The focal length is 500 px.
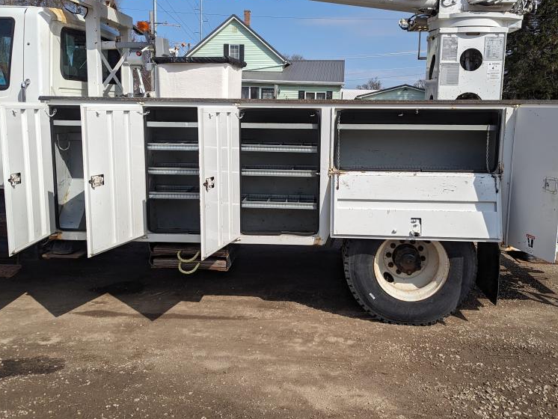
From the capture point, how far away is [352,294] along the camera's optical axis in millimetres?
4966

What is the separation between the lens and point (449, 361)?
4020 mm

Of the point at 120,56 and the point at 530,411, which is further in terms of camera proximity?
the point at 120,56

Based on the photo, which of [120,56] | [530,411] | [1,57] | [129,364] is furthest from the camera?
[120,56]

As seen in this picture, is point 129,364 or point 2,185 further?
point 2,185

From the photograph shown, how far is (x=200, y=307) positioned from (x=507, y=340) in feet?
9.36

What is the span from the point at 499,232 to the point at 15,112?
13.8ft

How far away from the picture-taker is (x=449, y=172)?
4370 millimetres

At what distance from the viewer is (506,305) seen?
512 cm

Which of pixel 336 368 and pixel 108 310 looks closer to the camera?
pixel 336 368

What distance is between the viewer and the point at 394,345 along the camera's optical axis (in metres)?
4.30

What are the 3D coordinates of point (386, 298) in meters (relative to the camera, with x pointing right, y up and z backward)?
(0.99, -0.81, -4.66)

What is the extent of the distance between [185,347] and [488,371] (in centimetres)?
242

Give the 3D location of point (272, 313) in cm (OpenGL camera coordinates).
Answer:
(-6, -101, -496)

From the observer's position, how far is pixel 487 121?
15.6ft

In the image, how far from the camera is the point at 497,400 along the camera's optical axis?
352 centimetres

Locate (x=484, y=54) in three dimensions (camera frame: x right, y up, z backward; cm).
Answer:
(214, 161, -511)

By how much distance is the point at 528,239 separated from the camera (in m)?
4.20

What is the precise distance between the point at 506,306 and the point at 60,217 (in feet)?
14.7

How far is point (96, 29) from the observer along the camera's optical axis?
5385mm

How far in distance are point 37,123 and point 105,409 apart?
2480mm

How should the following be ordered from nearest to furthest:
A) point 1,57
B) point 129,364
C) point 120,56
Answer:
1. point 129,364
2. point 1,57
3. point 120,56

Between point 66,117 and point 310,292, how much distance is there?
10.0ft
